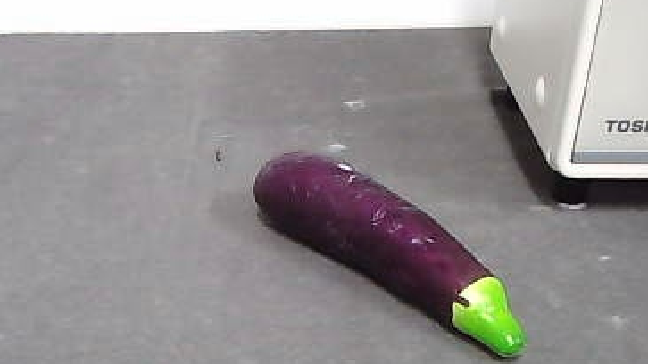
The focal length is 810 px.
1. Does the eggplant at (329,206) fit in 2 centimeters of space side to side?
Nope.
